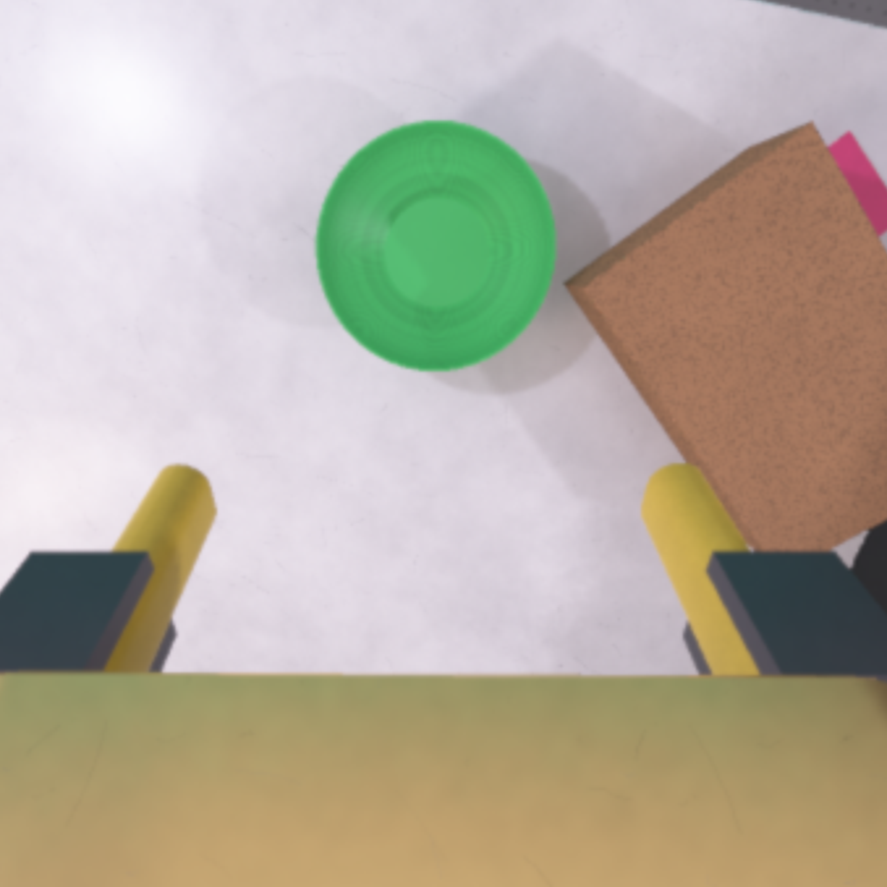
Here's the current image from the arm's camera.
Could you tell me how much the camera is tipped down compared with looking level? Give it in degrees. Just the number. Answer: 73
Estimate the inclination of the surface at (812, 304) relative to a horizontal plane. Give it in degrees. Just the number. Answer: 0
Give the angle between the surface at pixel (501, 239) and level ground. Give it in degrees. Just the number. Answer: 37
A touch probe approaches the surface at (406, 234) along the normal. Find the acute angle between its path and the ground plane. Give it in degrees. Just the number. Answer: 89
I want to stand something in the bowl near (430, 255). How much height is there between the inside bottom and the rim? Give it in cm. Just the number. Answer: 3
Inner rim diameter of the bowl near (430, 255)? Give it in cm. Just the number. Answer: 14
